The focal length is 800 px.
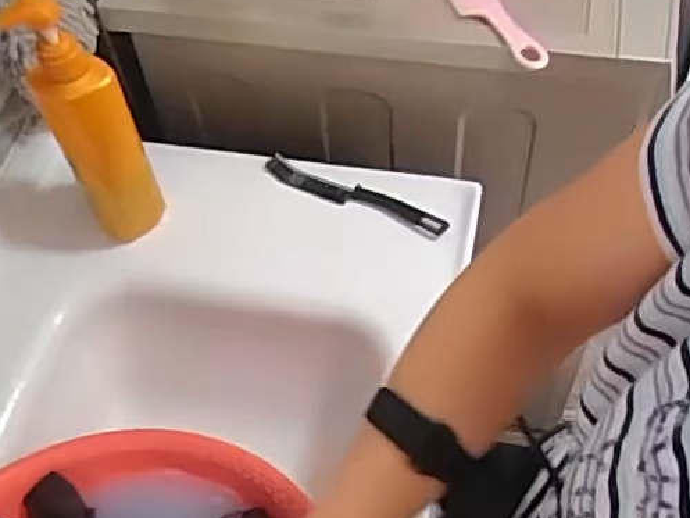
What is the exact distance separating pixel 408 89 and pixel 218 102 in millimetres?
223

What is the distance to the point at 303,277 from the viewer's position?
816 mm

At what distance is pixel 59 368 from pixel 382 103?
0.439m

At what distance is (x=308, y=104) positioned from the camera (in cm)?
90.6

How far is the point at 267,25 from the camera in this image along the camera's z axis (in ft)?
2.780

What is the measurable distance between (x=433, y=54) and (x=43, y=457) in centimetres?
54.3

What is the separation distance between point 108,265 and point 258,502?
29.4cm

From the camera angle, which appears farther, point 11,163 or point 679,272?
point 11,163

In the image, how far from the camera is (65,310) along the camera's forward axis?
796 millimetres

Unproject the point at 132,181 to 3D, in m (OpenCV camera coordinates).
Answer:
(-0.202, -0.074, 0.768)

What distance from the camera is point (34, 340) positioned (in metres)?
0.781

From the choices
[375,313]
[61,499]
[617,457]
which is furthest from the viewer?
[375,313]

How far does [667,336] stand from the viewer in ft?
1.073

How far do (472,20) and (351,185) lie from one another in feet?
0.676

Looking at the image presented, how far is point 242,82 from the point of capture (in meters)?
0.905

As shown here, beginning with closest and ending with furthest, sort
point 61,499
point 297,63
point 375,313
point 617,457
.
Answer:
point 617,457
point 61,499
point 375,313
point 297,63

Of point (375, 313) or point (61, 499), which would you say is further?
point (375, 313)

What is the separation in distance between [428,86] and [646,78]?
0.218m

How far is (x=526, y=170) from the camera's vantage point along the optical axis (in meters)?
0.900

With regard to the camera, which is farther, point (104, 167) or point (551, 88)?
point (551, 88)

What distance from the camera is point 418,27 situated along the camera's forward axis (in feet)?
2.696

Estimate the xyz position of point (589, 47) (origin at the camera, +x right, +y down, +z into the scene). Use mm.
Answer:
(237, -205, 787)

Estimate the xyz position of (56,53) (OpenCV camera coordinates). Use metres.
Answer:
(-0.240, -0.170, 0.674)
